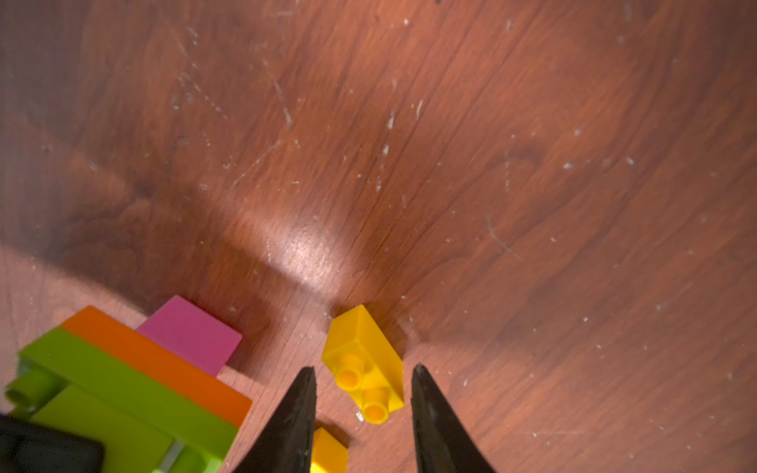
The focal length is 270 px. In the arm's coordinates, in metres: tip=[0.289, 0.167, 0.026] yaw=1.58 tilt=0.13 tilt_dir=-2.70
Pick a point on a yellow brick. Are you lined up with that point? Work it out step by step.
Yellow brick: at (361, 358)
Going straight down, the gripper lands at: (367, 383)
Gap right in the image ≈ -0.002 m
Gap up in the image ≈ 0.013 m
Image right, in the arm's axes = (cos(yaw), sin(yaw)) = (cos(1.58), sin(1.58)) = (-0.009, 1.000)
Image up, in the arm's axes = (-sin(yaw), cos(yaw)) = (-1.000, -0.009)
Move = gap right × image right + gap up × image up = -0.002 × (-0.009, 1.000) + 0.013 × (-1.000, -0.009) = (-0.013, -0.002) m
Goal = tip + move = (0.289, 0.167) + (-0.013, -0.002) = (0.276, 0.165) m
Distance to move = √((-0.013)² + (-0.002)²) = 0.013 m
Lined up (within 0.02 m)? 0.013 < 0.02, so yes
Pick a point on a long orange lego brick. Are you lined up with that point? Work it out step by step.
Long orange lego brick: at (101, 330)
Going straight down, the gripper lands at: (367, 383)
Gap right in the image ≈ -0.087 m
Gap up in the image ≈ 0.023 m
Image right, in the arm's axes = (cos(yaw), sin(yaw)) = (cos(1.58), sin(1.58)) = (-0.009, 1.000)
Image up, in the arm's axes = (-sin(yaw), cos(yaw)) = (-1.000, -0.009)
Move = gap right × image right + gap up × image up = -0.087 × (-0.009, 1.000) + 0.023 × (-1.000, -0.009) = (-0.022, -0.087) m
Goal = tip + move = (0.289, 0.167) + (-0.022, -0.087) = (0.267, 0.080) m
Distance to move = √((-0.022)² + (-0.087)²) = 0.090 m
Lined up (within 0.02 m)? 0.090 ≥ 0.02, so no
